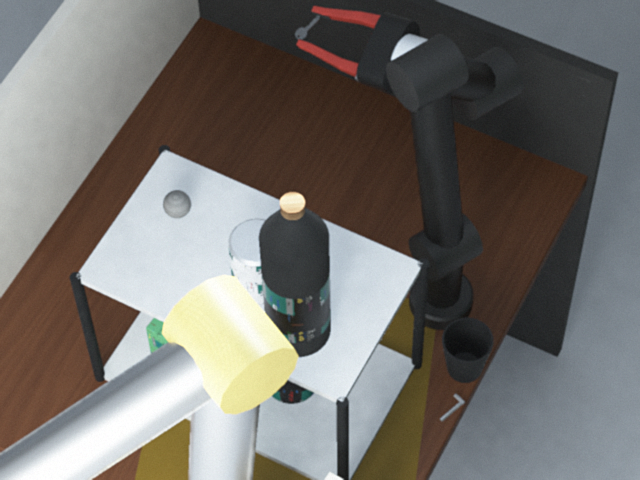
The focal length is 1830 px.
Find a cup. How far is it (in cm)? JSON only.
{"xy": [466, 348], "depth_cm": 276.8}
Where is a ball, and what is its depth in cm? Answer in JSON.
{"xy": [177, 204], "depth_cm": 253.2}
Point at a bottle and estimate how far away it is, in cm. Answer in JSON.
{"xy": [297, 274], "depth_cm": 226.1}
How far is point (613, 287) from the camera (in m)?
3.538
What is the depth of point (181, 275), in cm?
251.4
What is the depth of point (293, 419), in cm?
271.2
